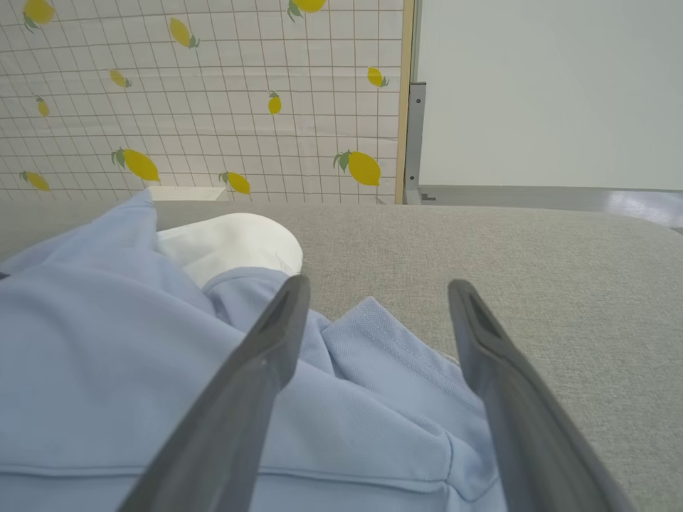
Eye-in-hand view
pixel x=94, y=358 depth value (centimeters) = 19
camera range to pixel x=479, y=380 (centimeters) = 8
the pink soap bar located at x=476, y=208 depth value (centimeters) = No pink soap bar in view
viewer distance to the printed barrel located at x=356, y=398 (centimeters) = No printed barrel visible
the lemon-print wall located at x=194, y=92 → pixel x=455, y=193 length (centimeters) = 76
